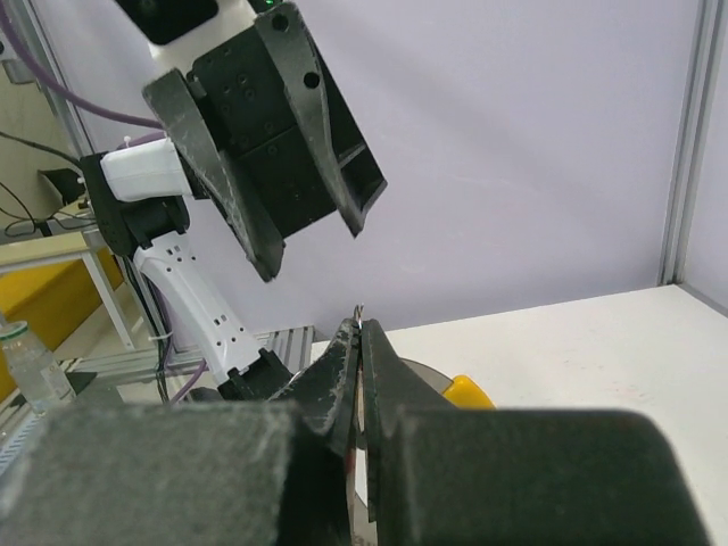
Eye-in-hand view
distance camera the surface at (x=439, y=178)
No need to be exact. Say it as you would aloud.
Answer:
Seventy-eight centimetres.
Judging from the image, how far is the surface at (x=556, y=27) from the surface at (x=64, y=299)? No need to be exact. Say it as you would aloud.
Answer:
Two hundred eighty-six centimetres.
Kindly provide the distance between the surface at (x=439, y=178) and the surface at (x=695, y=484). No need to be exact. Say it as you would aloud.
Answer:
Fifty-five centimetres.
